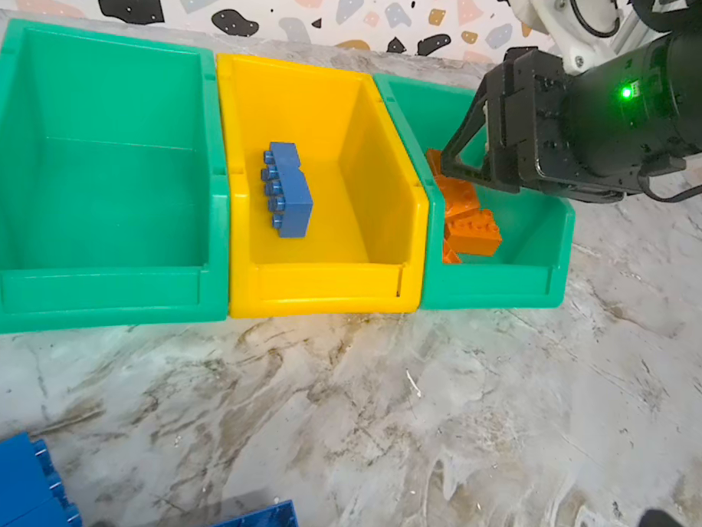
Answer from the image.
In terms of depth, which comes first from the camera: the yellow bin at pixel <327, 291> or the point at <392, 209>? the yellow bin at pixel <327, 291>
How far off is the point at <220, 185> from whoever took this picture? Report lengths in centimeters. 27.9 cm
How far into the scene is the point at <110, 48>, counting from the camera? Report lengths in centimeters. 34.4 cm
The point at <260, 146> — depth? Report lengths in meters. 0.418 m
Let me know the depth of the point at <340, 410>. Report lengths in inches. 11.9 in
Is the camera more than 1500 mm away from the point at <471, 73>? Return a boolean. false
